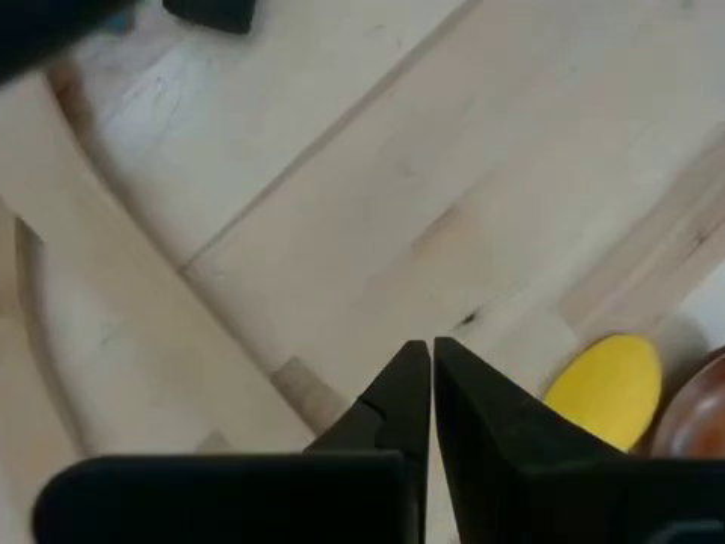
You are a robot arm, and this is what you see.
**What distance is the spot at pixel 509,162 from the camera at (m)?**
0.158 metres

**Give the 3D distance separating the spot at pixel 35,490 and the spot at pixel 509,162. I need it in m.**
0.178 metres

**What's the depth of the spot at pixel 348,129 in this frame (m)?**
0.148 metres

